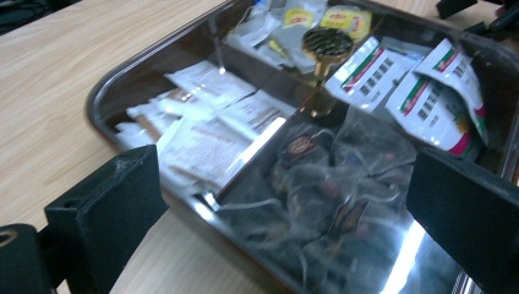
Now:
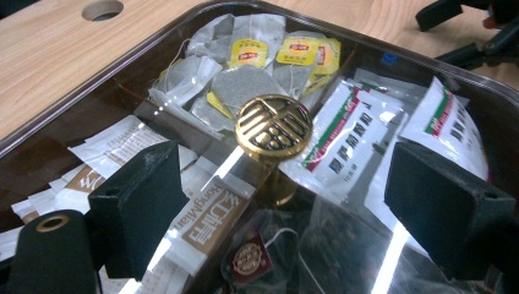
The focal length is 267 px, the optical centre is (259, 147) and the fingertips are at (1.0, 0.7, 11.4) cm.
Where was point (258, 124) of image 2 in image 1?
[318, 42]
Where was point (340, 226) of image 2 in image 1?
[368, 129]
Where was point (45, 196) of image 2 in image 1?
[149, 106]
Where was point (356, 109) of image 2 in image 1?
[382, 55]
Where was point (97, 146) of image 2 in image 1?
[184, 76]
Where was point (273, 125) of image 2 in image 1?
[327, 43]
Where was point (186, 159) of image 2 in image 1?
[248, 90]
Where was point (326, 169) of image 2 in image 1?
[357, 92]
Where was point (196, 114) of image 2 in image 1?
[261, 54]
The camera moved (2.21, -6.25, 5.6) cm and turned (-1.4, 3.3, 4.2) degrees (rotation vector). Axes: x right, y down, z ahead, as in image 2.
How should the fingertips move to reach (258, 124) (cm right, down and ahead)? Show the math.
Same point in image 1: (318, 42)
Lens distortion: small
Without the rotation = (318, 42) rotated by (1.4, -3.3, -4.2) degrees = (295, 32)
Shift in y = 32 − 124 = -92 px
Pixels from centre = 32 − 147 = -115 px
Depth = (focal length × move down − pixels from centre × move ahead) ÷ shift = (267 × (-6.25) − (-115) × 5.6) ÷ (-92) = (-1668.75 − (-644)) ÷ (-92) = -1024.75 ÷ (-92) = 11.1 cm
Right of the camera = (x − centre x) × depth ÷ focal length = (258 − 259) × 11.1 ÷ 267 = 0.0 cm
Down from the camera = (y − centre y) × depth ÷ focal length = (124 − 147) × 11.1 ÷ 267 = -1.0 cm
From the fingertips = (right, down, depth) − fingertips = (0.0, -1.0, 11.1) − (1.0, 0.7, 11.4) = (-1.0, -1.7, -0.3) cm
Is that point where the fingertips would close? maybe
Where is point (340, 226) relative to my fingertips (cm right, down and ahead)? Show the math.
Same point in image 1: (368, 129)
Lens distortion: small
Without the rotation = (368, 129) rotated by (1.4, -3.3, -4.2) degrees = (349, 116)
Shift in y = 116 − 226 = -110 px
Pixels from centre = 116 − 147 = -31 px
Depth = (focal length × move down − pixels from centre × move ahead) ÷ shift = (267 × (-6.25) − (-31) × 5.6) ÷ (-110) = (-1668.75 − (-173.6)) ÷ (-110) = -1495.15 ÷ (-110) = 13.6 cm
Right of the camera = (x − centre x) × depth ÷ focal length = (340 − 259) × 13.6 ÷ 267 = 4.1 cm
Down from the camera = (y − centre y) × depth ÷ focal length = (226 − 147) × 13.6 ÷ 267 = 4.0 cm
From the fingertips = (right, down, depth) − fingertips = (4.1, 4.0, 13.6) − (1.0, 0.7, 11.4) = (3.1, 3.3, 2.2) cm
Is that point where the fingertips would close? no
